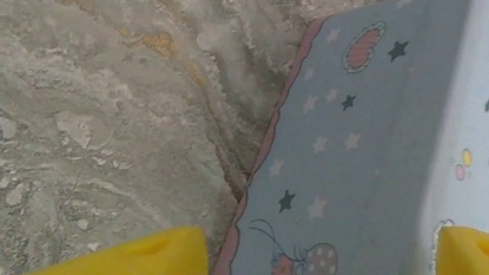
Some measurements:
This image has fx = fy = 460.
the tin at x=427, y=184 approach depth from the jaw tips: 0.013 m
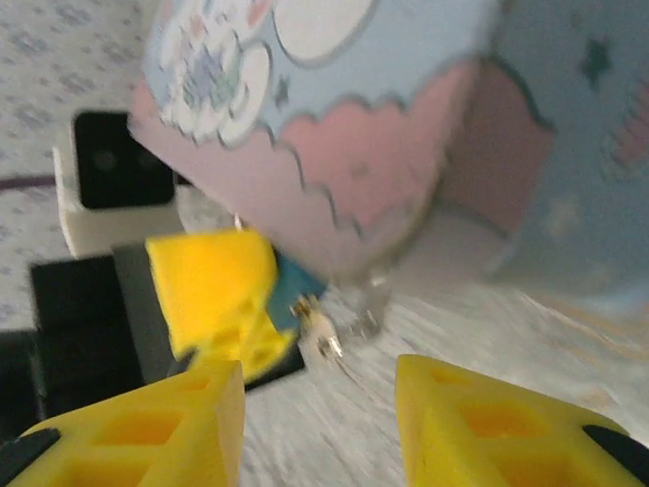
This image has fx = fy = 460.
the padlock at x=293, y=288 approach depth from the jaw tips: 0.030 m
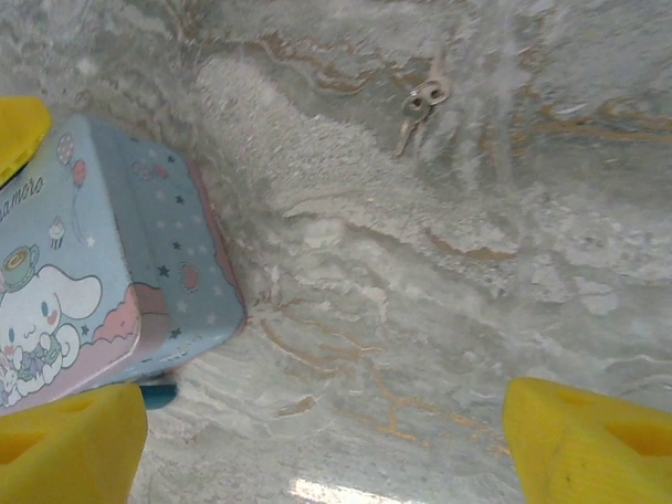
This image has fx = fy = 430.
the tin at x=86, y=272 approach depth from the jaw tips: 0.105 m
